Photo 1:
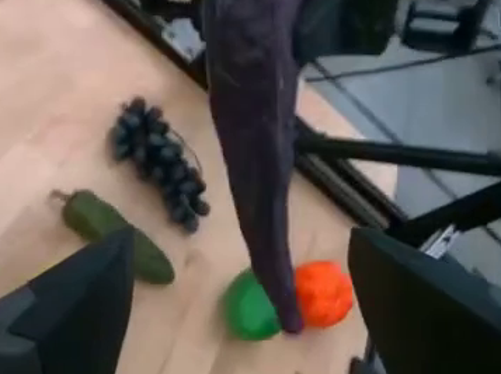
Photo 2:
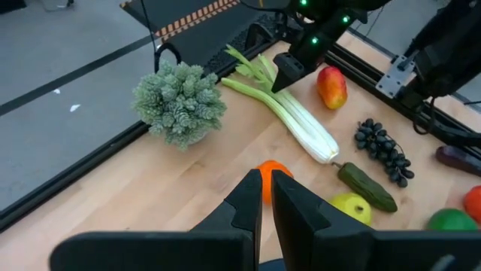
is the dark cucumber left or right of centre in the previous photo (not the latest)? left
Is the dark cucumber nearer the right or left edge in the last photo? right
